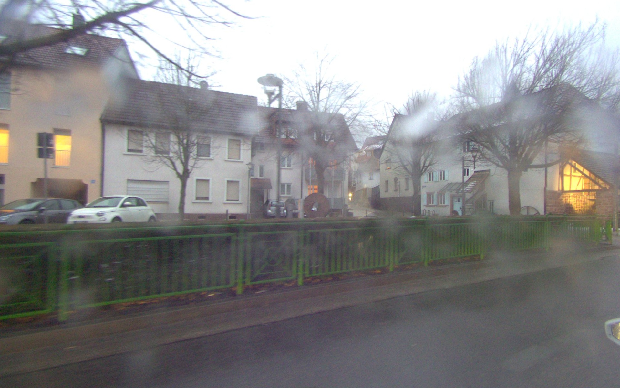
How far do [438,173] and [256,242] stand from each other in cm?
3037

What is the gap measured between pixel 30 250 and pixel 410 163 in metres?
18.0

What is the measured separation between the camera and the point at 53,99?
748 inches

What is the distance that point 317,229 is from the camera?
5.29 meters

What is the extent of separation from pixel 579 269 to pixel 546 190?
18.8 metres

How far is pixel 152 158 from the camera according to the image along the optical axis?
69.1 ft

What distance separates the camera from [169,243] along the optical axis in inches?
163

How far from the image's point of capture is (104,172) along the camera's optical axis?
65.8 feet

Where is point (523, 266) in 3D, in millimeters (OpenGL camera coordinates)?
(4644, -1478, -6996)

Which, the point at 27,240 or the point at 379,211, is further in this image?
the point at 379,211

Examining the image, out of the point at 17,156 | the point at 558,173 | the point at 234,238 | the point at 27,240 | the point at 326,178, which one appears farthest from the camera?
the point at 326,178

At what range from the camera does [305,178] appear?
32.5m

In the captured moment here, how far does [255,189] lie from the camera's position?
3136 cm

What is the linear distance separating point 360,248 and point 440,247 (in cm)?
230

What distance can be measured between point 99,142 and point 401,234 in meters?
20.6

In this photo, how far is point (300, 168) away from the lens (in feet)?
106

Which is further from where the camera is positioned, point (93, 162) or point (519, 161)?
point (93, 162)

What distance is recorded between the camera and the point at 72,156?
1912cm

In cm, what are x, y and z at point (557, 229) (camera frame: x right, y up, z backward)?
(745, -97, -965)

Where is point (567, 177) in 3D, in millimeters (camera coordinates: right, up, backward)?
(18684, 1301, -23288)

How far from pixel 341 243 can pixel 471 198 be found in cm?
2424

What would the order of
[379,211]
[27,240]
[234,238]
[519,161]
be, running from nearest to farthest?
[27,240]
[234,238]
[379,211]
[519,161]
